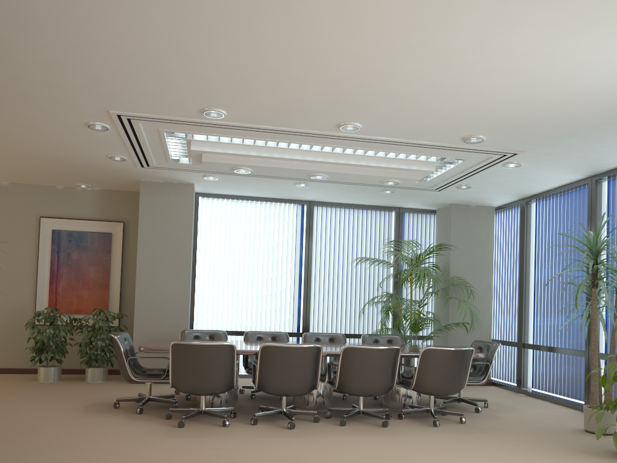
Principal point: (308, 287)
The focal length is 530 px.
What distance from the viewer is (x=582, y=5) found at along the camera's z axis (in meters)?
3.09

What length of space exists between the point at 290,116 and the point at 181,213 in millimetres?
3516

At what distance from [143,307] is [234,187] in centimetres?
230

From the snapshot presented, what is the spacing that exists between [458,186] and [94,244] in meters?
5.78

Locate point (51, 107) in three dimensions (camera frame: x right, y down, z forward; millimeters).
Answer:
(-2450, -1719, 5065)

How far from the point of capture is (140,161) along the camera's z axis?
6.88 meters

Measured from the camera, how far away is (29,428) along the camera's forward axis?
4992mm

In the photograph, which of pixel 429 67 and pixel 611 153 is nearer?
pixel 429 67

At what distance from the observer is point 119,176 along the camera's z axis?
7.83m

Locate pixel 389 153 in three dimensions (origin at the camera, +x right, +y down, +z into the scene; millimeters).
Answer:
(967, -1605, 6338)

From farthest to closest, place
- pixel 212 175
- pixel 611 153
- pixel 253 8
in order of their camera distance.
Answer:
pixel 212 175 → pixel 611 153 → pixel 253 8

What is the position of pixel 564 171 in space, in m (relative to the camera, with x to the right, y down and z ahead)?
(3.22, -1.47, 6.69)

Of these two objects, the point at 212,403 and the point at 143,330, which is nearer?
the point at 212,403

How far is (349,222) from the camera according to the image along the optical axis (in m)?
9.34

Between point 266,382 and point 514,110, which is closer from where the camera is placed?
point 514,110

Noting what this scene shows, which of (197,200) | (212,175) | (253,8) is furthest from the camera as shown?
(197,200)

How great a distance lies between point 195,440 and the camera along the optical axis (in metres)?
4.74

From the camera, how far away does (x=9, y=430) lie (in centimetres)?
490

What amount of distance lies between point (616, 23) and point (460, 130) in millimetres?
2073

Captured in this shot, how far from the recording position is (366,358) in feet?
17.8

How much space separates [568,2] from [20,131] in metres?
5.43

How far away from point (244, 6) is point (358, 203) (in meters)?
6.11

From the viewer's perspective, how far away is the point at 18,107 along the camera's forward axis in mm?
5097
